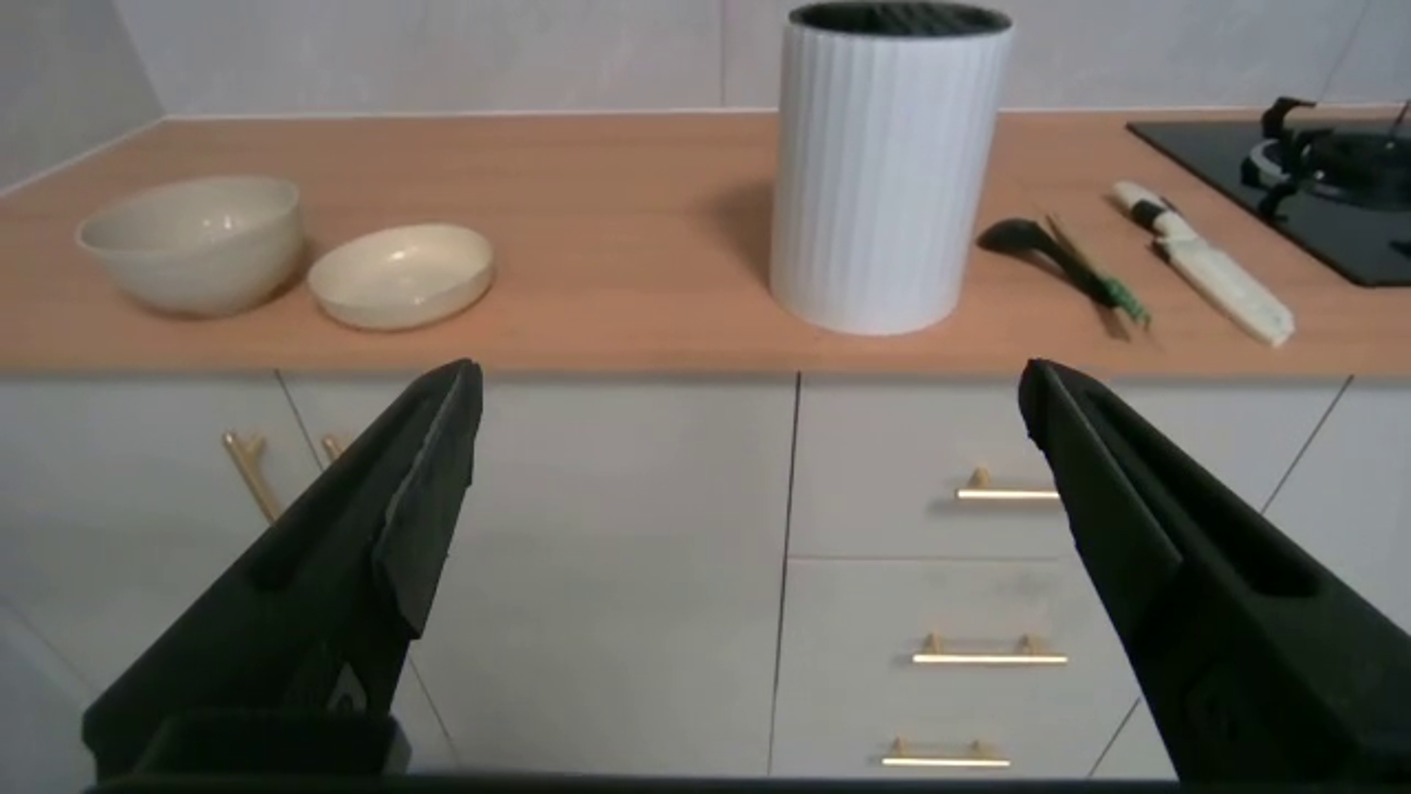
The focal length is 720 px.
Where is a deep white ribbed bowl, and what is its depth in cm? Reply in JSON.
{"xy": [889, 106], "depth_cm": 39.5}
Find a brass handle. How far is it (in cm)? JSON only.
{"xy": [248, 448], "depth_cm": 55.6}
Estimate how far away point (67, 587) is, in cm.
71.9
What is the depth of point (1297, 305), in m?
0.520
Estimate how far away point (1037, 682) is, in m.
0.742
